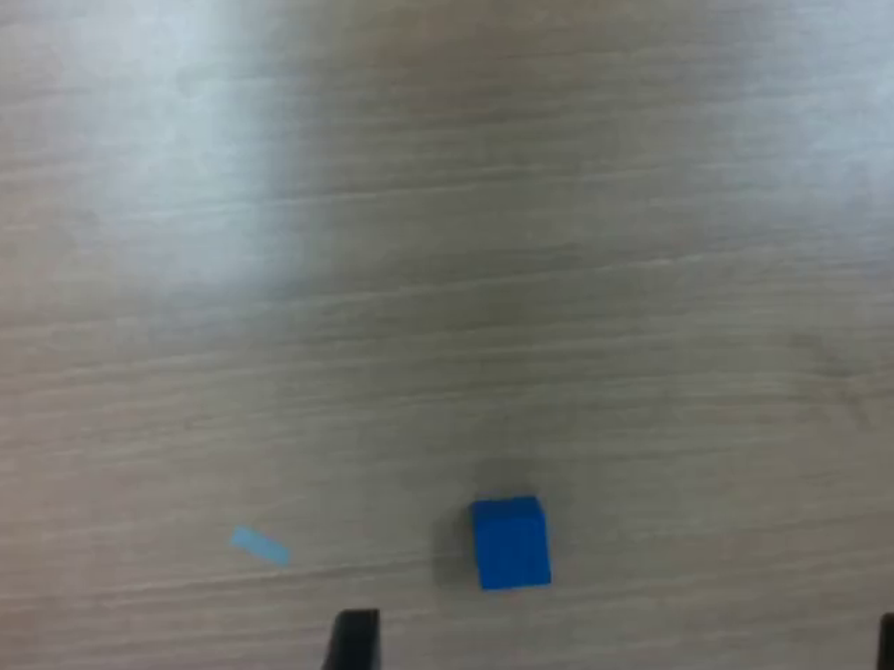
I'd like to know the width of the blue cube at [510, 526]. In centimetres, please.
2.6 cm, roughly.
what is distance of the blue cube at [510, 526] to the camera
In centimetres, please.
30.1 cm from the camera.
